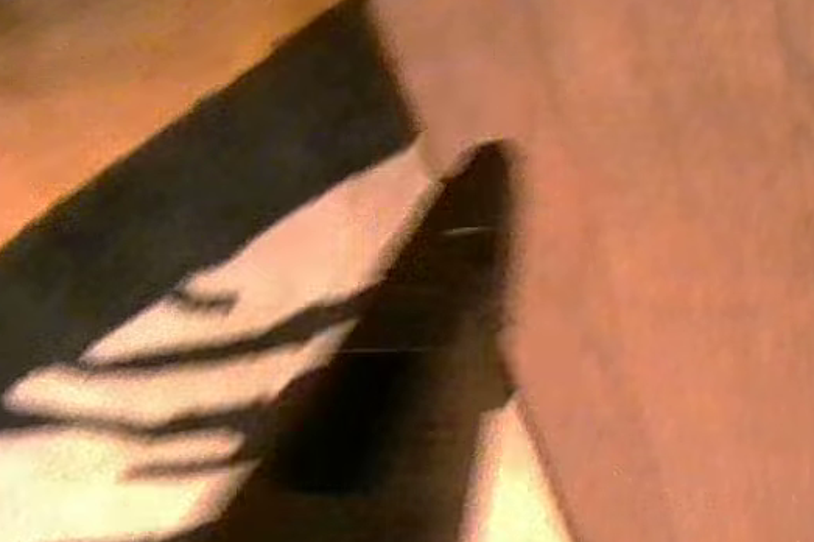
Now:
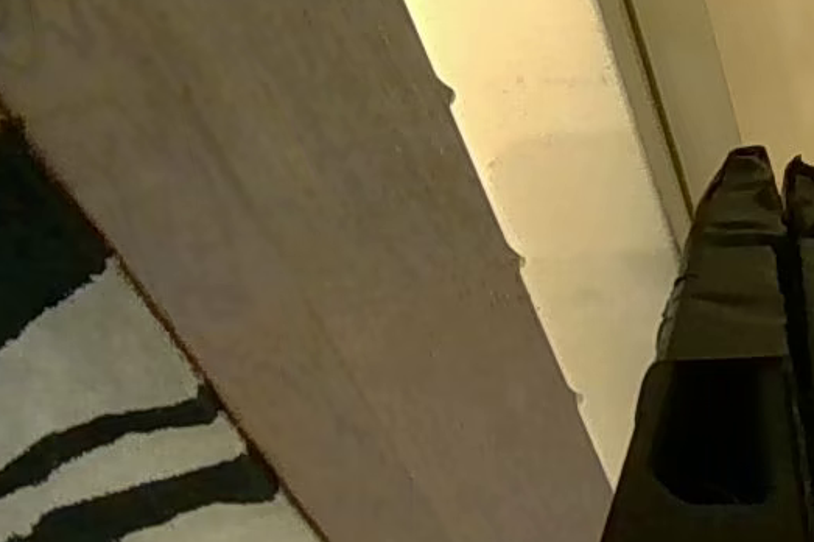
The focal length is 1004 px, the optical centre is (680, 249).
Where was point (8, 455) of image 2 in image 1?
[278, 314]
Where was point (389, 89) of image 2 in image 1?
[718, 6]
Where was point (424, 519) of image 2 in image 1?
[641, 452]
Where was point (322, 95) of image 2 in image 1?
[655, 6]
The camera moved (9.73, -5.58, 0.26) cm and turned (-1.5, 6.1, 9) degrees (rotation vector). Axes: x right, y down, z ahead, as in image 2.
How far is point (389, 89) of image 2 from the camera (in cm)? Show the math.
Match in image 1: (718, 6)
Lens distortion: small
Corrected for the turn = (718, 6) rotated by (1.5, -6.1, -9) degrees = (570, -17)
Parallax in x = 570 − 389 = 181 px
Pixels from centre = 570 − 680 = -110 px
Depth = (focal length × move right − pixels from centre × move ahead) ÷ parallax = (1004 × 9.73 − (-110) × 0.26) ÷ 181 = (9768.92 − (-28.6)) ÷ 181 = 9797.52 ÷ 181 = 54.1 cm
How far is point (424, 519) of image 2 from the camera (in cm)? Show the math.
Match in image 1: (641, 452)
Lens distortion: small
Corrected for the turn = (641, 452) rotated by (1.5, -6.1, -9) degrees = (564, 438)
Parallax in x = 564 − 424 = 140 px
Pixels from centre = 564 − 680 = -116 px
Depth = (focal length × move right − pixels from centre × move ahead) ÷ parallax = (1004 × 9.73 − (-116) × 0.26) ÷ 140 = (9768.92 − (-30.16)) ÷ 140 = 9799.08 ÷ 140 = 70.0 cm
